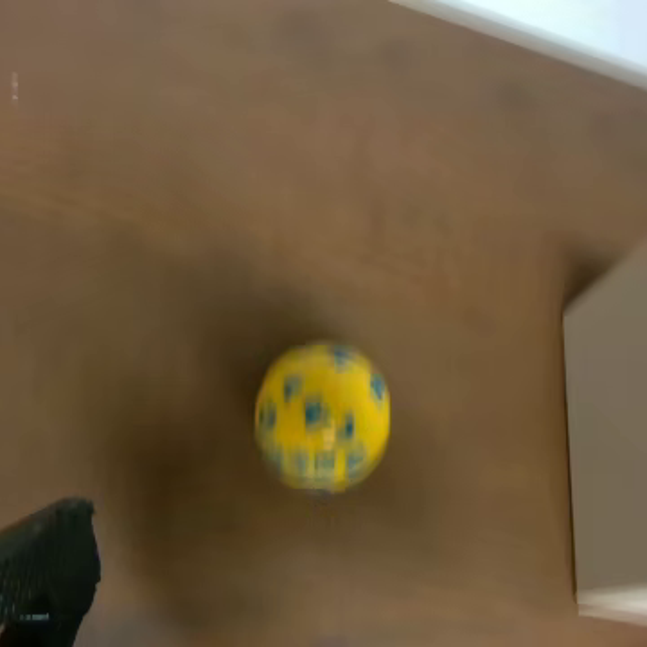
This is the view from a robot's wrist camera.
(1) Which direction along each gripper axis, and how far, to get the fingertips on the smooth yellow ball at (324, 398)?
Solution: left 0.018 m, down 0.070 m and forward 0.145 m
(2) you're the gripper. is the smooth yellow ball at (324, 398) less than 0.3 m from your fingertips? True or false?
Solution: true
